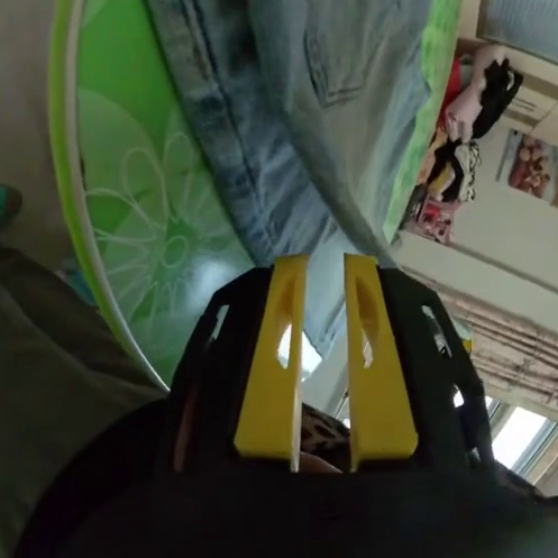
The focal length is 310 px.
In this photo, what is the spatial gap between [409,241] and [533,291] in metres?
1.082

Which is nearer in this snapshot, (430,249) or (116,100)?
(116,100)

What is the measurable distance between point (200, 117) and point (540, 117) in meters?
2.194

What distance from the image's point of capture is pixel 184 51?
108mm

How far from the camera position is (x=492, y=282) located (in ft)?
6.652

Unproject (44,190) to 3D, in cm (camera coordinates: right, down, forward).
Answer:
(-70.4, -24.8, 77.2)

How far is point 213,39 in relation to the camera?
111mm

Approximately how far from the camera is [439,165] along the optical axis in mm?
1732

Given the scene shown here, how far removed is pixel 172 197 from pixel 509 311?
2.571 m

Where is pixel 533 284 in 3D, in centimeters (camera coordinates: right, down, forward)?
(193.3, 6.8, 190.4)

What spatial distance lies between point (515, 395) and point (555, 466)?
1120mm

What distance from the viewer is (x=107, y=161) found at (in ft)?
0.375

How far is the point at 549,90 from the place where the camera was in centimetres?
102.1

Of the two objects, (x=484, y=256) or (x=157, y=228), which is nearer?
(x=157, y=228)

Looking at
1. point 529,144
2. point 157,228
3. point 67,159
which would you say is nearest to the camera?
point 67,159

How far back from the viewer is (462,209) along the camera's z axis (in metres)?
2.153

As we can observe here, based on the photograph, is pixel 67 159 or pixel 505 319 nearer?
pixel 67 159

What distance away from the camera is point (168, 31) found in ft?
0.324

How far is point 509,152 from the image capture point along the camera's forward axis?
1910 millimetres

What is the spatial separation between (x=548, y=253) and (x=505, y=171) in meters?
0.740

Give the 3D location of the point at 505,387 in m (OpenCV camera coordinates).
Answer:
(1.728, 0.877, 1.957)

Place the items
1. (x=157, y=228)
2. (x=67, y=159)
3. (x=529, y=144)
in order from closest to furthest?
1. (x=67, y=159)
2. (x=157, y=228)
3. (x=529, y=144)

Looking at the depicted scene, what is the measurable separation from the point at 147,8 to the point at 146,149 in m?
0.061
